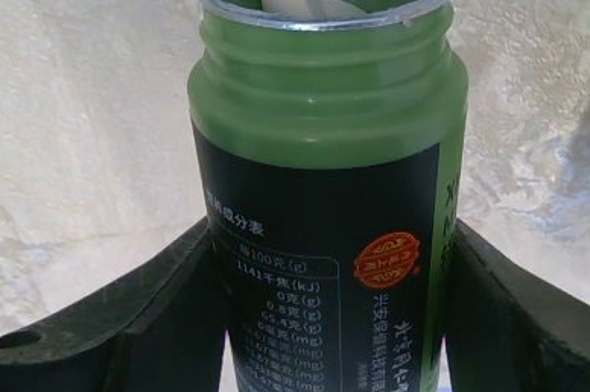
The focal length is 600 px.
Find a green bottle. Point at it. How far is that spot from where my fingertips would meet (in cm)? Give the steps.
Where the fingertips would meet: pixel (336, 224), depth ≈ 14.9 cm
Green bottle: pixel (327, 120), depth ≈ 8.9 cm
Ahead = object depth - fingertip depth = 8.9 - 14.9 = -6.0 cm
Right of the fingertips ≈ -0.1 cm
Down from the fingertips ≈ -2.3 cm
Total distance = sqrt(ahead^2 + right^2 + down^2) = sqrt((-6.0)^2 + (-0.1)^2 + (-2.3)^2) = 6.4 cm
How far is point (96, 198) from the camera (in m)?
0.223
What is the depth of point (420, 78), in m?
0.092
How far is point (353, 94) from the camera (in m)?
0.087
